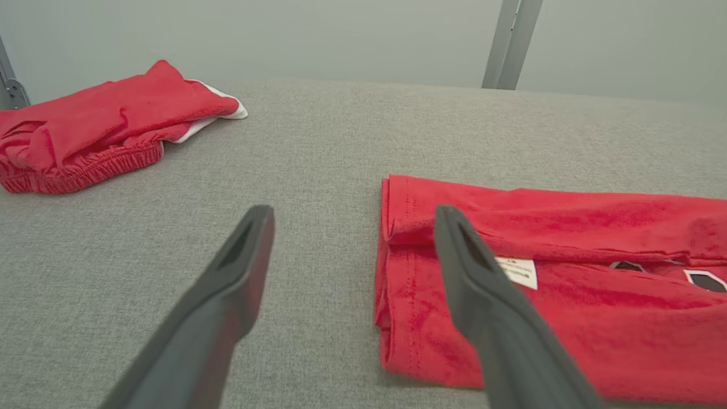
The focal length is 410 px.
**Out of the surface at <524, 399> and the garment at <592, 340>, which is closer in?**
The surface at <524, 399>, I think.

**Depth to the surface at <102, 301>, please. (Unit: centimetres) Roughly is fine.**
Roughly 22 centimetres.

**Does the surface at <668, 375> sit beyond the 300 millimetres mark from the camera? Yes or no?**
No

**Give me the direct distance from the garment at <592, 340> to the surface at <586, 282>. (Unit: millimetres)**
That's roughly 37 millimetres.

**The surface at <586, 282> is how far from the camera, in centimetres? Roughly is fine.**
24 centimetres, roughly.

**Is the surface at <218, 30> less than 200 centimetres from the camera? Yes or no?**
Yes

